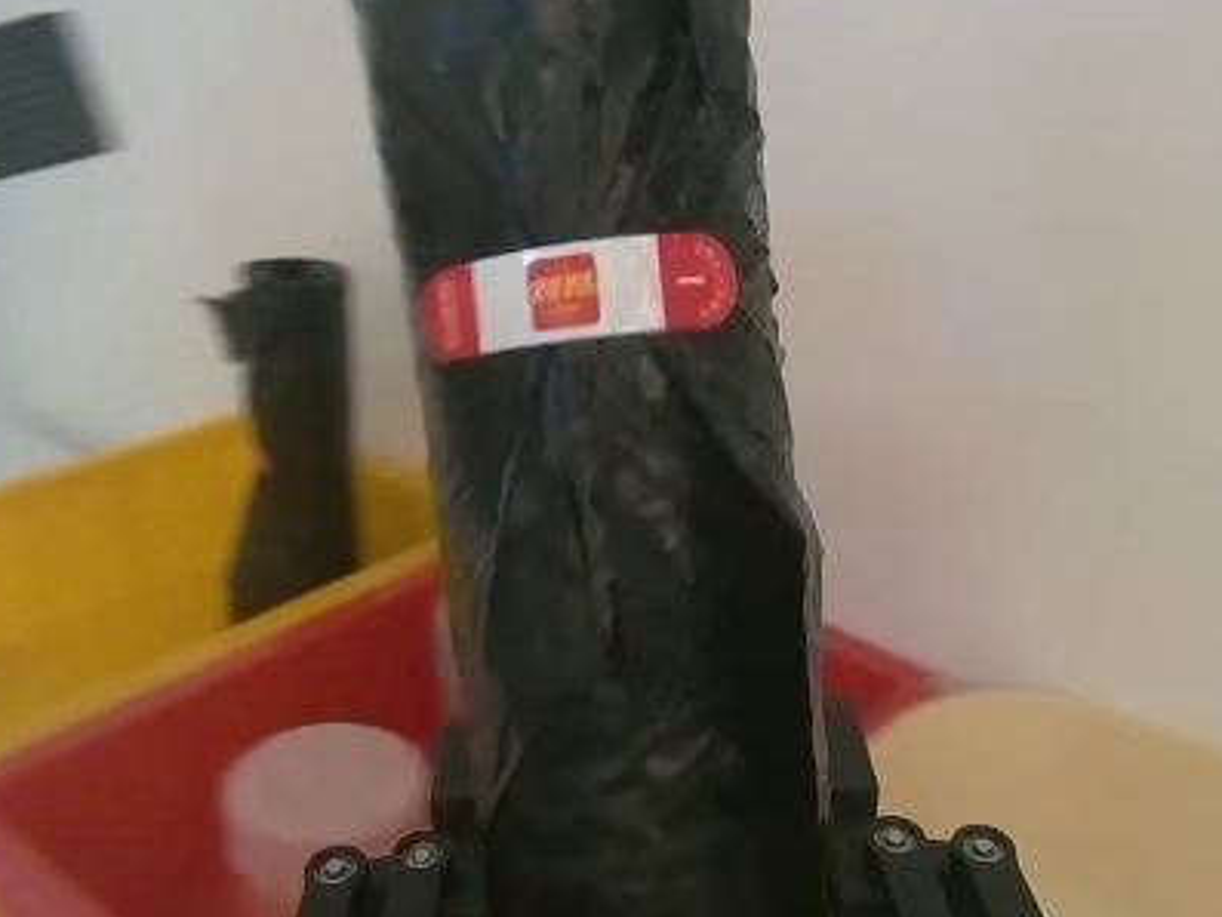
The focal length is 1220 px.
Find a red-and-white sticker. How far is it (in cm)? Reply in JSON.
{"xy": [620, 284], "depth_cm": 11.8}
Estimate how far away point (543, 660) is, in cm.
12.9
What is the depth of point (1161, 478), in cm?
32.9
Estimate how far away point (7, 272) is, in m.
0.708
